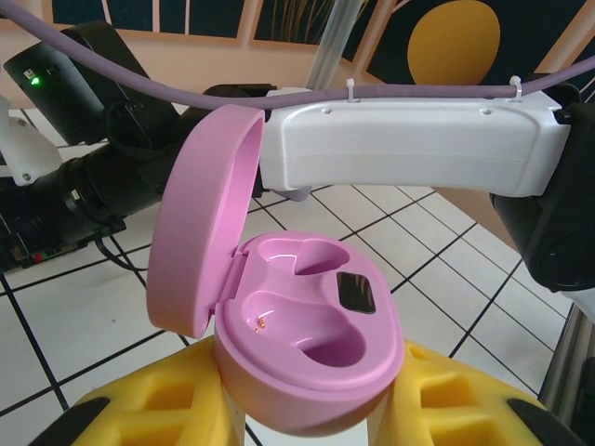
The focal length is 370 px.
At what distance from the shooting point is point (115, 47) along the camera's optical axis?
0.771 feet

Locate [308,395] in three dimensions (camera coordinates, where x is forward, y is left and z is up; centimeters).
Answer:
(6.1, -0.2, -2.8)

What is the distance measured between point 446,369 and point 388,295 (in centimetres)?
2.2

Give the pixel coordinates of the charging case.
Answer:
(311, 358)

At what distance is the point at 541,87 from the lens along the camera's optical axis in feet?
0.765

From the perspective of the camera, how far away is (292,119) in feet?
0.733

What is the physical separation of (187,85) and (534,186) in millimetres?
618

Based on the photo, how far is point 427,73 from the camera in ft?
2.495

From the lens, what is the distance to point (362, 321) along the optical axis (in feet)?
0.253

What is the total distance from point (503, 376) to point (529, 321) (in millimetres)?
140

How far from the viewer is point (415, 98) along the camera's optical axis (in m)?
0.231

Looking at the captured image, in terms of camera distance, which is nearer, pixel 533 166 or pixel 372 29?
pixel 533 166

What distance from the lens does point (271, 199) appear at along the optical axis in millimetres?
539

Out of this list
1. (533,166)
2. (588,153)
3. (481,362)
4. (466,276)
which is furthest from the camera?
(466,276)

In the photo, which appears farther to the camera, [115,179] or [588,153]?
[115,179]

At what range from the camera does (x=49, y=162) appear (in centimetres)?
29.5

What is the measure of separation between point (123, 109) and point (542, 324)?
1.979 feet

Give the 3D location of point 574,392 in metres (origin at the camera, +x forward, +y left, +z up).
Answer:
(0.453, -0.346, -0.208)
